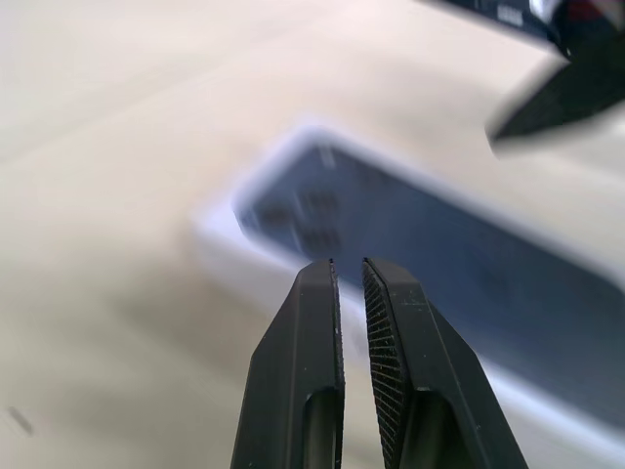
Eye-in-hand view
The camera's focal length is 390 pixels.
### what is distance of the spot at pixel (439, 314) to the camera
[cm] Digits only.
7.0

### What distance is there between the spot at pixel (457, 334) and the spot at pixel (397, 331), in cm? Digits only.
1.1

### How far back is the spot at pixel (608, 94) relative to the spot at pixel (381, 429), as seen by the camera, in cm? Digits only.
6.6

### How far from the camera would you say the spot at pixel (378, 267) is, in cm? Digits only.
8.8

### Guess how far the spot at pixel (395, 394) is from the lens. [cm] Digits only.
6.3

